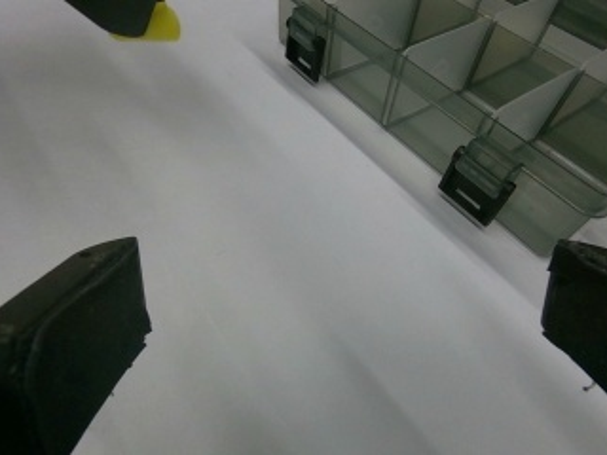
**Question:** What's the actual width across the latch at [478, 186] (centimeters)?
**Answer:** 2.7 cm wide.

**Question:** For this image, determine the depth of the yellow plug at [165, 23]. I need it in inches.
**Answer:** Approximately 5.4 in.

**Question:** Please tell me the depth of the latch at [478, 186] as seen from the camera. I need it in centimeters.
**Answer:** The latch at [478, 186] sits about 16.3 cm away.

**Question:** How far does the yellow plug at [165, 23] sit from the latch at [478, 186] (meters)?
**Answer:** approx 0.129 m

